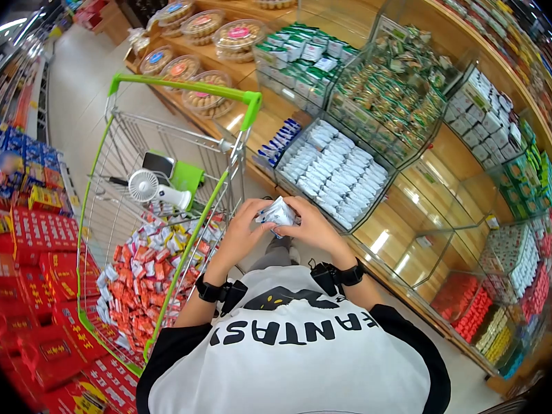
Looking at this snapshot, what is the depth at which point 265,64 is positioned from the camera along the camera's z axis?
1.896 ft

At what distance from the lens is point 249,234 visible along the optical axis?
36.5cm

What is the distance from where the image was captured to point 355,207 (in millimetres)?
588

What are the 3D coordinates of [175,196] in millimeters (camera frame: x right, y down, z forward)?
(-298, -27, 576)

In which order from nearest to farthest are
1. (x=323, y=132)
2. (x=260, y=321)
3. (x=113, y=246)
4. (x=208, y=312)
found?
(x=260, y=321), (x=208, y=312), (x=323, y=132), (x=113, y=246)

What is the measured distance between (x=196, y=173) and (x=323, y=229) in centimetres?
45.9

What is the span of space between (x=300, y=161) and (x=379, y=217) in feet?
1.286

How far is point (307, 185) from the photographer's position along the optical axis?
609 millimetres

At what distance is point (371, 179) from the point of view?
23.50 inches

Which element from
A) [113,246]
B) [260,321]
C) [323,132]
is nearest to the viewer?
[260,321]

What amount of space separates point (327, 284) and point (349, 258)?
0.070m

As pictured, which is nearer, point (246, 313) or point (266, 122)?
point (246, 313)

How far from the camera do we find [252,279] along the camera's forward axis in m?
0.507

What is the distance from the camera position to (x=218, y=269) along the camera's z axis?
1.167ft

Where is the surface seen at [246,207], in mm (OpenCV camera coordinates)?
(-52, 1, 374)

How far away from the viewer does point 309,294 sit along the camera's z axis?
33.2 cm

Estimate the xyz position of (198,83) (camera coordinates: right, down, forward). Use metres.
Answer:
(-0.187, -0.291, 0.418)

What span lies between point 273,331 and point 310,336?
4.5 cm

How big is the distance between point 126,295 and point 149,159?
1.782 feet

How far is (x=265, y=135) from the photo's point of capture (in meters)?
0.808

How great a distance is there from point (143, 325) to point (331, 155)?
90.0 centimetres

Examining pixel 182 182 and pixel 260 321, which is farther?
pixel 182 182
